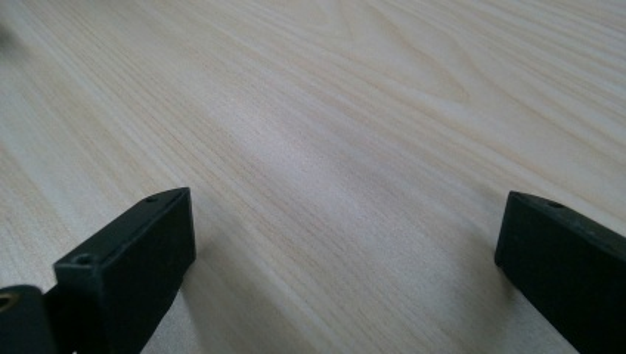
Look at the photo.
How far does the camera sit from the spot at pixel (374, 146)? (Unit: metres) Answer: Looks like 0.117m.
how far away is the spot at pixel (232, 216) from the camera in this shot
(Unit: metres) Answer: It's roughly 0.105m from the lens.
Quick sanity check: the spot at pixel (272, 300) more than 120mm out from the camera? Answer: No.
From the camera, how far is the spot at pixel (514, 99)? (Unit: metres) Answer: Close to 0.128m.
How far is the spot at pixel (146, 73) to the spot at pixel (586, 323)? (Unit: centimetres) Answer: It's about 16.0cm.
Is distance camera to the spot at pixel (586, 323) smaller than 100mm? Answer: Yes.
